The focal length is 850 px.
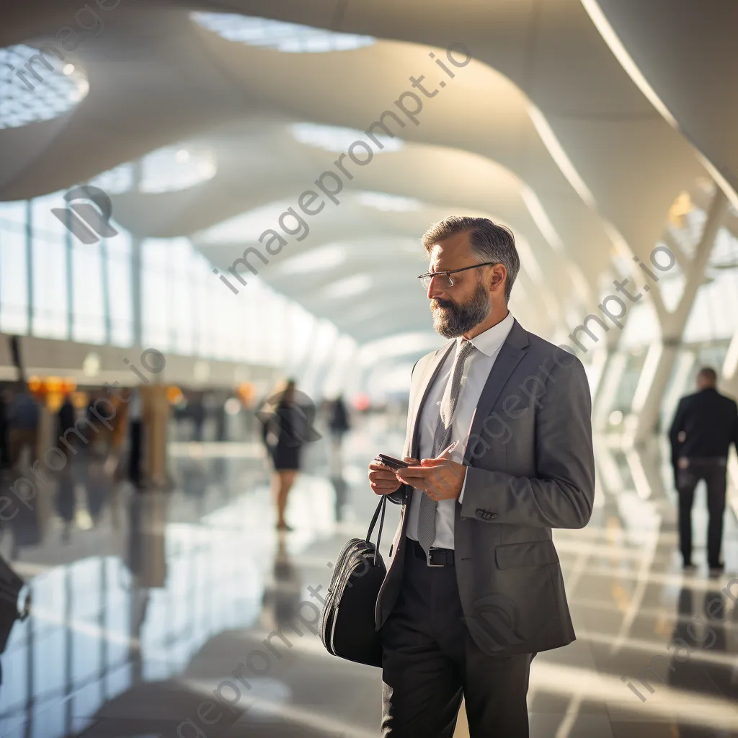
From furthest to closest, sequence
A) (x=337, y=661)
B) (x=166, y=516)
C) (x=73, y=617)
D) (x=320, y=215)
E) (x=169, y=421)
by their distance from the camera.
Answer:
(x=320, y=215) → (x=169, y=421) → (x=166, y=516) → (x=73, y=617) → (x=337, y=661)

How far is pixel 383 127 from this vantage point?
83.4ft

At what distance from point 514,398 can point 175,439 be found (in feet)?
107

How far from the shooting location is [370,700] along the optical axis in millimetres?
4777

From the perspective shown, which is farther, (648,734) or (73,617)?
(73,617)

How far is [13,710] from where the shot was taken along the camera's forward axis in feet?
14.8

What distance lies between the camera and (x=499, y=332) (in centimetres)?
271

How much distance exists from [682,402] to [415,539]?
6.94 metres

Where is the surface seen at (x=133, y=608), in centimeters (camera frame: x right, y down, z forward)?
(-189, 193, 683)

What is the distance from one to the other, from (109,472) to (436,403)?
60.1 feet

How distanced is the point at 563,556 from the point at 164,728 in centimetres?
605

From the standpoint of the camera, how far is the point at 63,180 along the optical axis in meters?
25.8

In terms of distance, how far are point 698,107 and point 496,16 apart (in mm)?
5799

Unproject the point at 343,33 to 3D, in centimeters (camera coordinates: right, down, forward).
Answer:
(-50, -662, 1673)

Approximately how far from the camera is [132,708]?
455cm

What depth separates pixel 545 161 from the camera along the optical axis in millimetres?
26750

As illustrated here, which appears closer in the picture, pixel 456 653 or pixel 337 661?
pixel 456 653

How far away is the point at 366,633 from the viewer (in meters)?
2.72

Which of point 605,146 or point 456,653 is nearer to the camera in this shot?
point 456,653

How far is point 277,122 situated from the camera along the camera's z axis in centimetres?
2628

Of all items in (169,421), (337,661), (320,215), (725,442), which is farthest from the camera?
(320,215)

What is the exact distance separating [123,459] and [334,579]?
49.1 feet

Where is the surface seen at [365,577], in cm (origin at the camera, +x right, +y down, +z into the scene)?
(-1, 68, 275)
